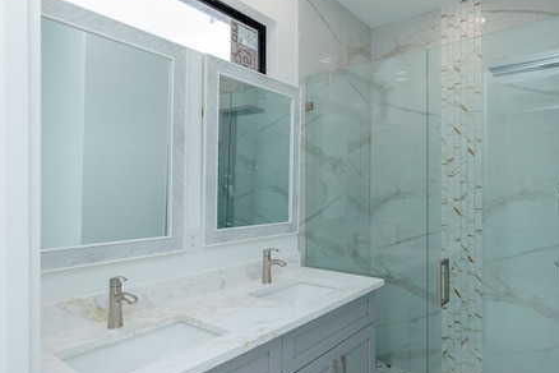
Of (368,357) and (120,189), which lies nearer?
(120,189)

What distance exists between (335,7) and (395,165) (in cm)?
118

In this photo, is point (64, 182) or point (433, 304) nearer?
point (64, 182)

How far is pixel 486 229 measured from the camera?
82.6 inches

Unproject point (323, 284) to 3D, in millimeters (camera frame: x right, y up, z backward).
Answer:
(228, -503, -1886)

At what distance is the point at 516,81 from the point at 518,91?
0.06 metres

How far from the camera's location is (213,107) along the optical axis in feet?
5.66

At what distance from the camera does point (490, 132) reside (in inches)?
81.7

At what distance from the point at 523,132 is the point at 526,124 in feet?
0.14

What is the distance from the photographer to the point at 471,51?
233 cm

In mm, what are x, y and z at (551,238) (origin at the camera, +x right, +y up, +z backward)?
(1458, -278, -1925)

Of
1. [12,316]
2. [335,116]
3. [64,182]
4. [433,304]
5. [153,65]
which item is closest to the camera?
[12,316]

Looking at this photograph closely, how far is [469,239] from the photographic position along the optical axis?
2.13 metres

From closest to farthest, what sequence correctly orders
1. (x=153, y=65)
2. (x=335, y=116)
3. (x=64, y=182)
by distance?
(x=64, y=182) < (x=153, y=65) < (x=335, y=116)

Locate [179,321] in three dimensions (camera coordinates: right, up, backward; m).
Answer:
(-0.36, -0.49, -1.35)

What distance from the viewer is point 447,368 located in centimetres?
204

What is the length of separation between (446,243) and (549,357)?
2.66ft

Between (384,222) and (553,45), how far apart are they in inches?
50.1

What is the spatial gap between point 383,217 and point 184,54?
1.38 metres

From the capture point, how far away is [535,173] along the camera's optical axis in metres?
1.96

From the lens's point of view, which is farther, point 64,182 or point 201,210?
point 201,210

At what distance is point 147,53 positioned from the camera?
60.2 inches

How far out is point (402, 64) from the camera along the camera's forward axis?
2176 mm
